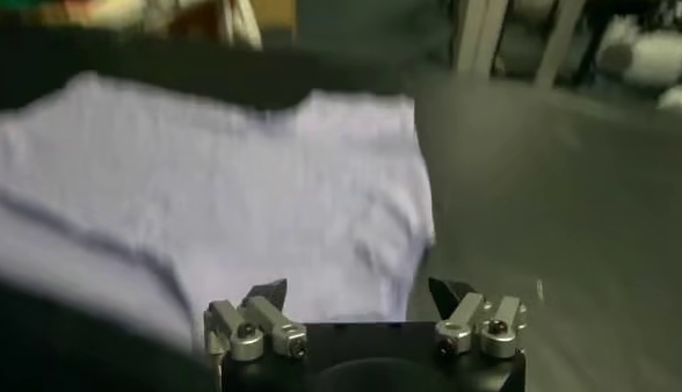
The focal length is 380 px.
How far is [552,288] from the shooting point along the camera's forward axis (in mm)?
259

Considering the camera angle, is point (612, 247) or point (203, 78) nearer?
point (612, 247)

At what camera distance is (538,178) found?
1.068 feet

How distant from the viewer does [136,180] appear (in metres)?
0.310

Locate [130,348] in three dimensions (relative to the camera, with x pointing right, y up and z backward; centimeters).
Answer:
(-12.6, -9.1, -22.7)

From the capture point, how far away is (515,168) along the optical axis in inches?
13.11

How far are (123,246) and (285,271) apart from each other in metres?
0.119

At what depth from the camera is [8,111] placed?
14.54 inches

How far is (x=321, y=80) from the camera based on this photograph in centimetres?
41.4

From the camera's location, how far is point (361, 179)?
312 millimetres

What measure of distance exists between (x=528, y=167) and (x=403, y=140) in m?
0.112

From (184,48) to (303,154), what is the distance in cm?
23.8

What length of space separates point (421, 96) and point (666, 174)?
22.9 centimetres

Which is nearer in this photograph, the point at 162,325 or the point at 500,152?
the point at 162,325

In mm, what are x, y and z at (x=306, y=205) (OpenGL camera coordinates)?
(-26, -8, -295)

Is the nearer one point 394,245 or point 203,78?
point 394,245

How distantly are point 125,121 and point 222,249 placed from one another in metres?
0.185

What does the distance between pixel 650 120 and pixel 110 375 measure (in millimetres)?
507

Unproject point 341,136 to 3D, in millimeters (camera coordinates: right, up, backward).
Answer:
(1, 54, -346)

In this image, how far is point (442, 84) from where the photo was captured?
0.415 m

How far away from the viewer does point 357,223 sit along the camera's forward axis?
0.284m
